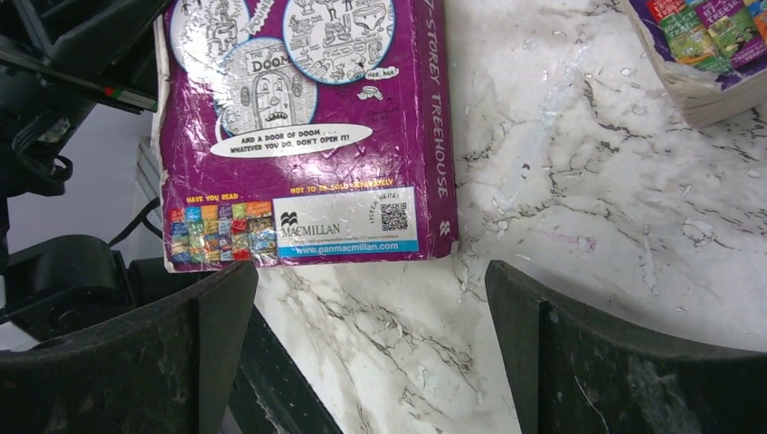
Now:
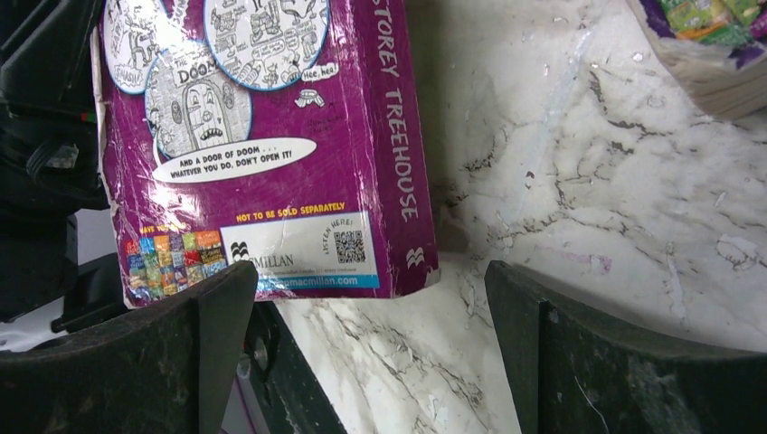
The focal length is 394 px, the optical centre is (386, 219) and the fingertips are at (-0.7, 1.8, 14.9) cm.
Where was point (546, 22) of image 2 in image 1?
[546, 34]
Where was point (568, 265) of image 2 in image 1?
[558, 244]
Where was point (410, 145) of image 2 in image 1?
[444, 138]
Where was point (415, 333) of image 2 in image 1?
[406, 310]
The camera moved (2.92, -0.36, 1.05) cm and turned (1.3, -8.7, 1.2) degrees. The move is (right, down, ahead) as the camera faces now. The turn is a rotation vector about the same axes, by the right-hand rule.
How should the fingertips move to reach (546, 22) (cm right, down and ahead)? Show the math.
Same point in image 1: (546, 34)
Lens distortion: small
Without the rotation = (546, 34) rotated by (-1.3, 8.7, -1.2) degrees = (614, 27)
Disparity in x = 614 - 546 = 68 px
Pixels from centre = 614 - 386 = 228 px
Depth = (focal length * move right - pixels from centre * move ahead) / disparity = (394 * 2.92 - 228 * 1.05) / 68 = (1150.48 - 239.4) / 68 = 911.08 / 68 = 13.4 cm
Right of the camera = (x - centre x) * depth / focal length = (546 - 386) * 13.4 / 394 = 5.4 cm
Down from the camera = (y - centre y) * depth / focal length = (22 - 219) * 13.4 / 394 = -6.7 cm
Offset = (right, down, depth) - fingertips = (5.4, -6.7, 13.4) - (-0.7, 1.8, 14.9) = (6.1, -8.5, -1.5) cm
Between the fingers? no
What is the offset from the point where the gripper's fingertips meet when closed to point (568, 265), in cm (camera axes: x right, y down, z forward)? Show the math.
Same point in image 1: (558, 244)
Lens distortion: small
Without the rotation = (558, 244) rotated by (-1.3, 8.7, -1.2) degrees = (636, 251)
Disparity in x = 636 - 568 = 68 px
Pixels from centre = 636 - 386 = 250 px
Depth = (focal length * move right - pixels from centre * move ahead) / disparity = (394 * 2.92 - 250 * 1.05) / 68 = (1150.48 - 262.5) / 68 = 887.98 / 68 = 13.1 cm
Right of the camera = (x - centre x) * depth / focal length = (568 - 386) * 13.1 / 394 = 6.1 cm
Down from the camera = (y - centre y) * depth / focal length = (265 - 219) * 13.1 / 394 = 1.5 cm
Offset = (right, down, depth) - fingertips = (6.1, 1.5, 13.1) - (-0.7, 1.8, 14.9) = (6.8, -0.3, -1.8) cm
Between the fingers? no
